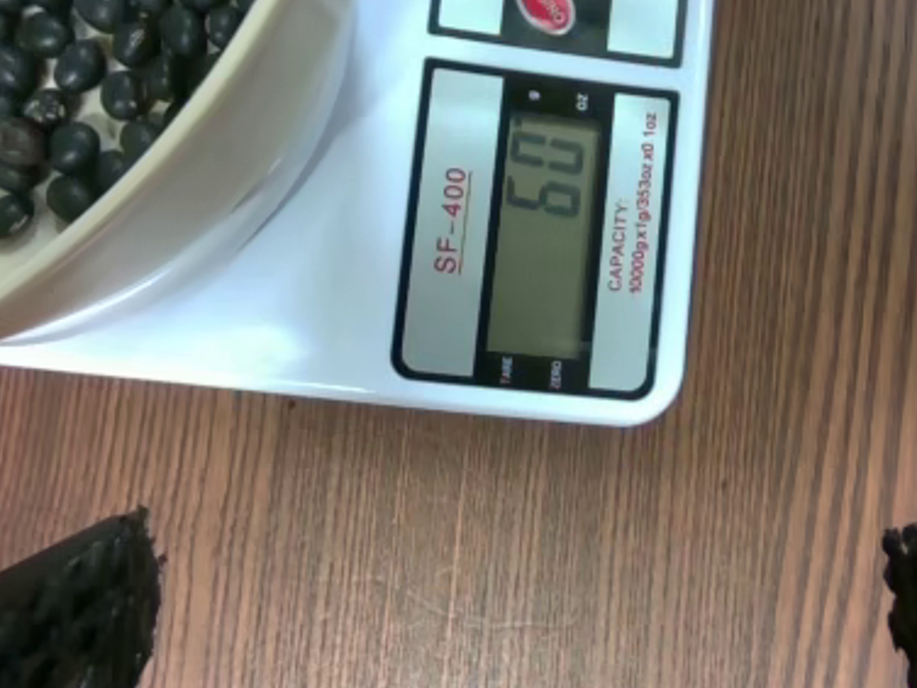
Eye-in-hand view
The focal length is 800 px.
tip-to-bowl near <228, 164> offset - left: 1.5 inches, up: 1.6 inches, forward: 1.0 inches
forward fingertip travel left to the scale near <374, 335> - 2.8 inches
the scale near <374, 335> L/R of the fingertips - left
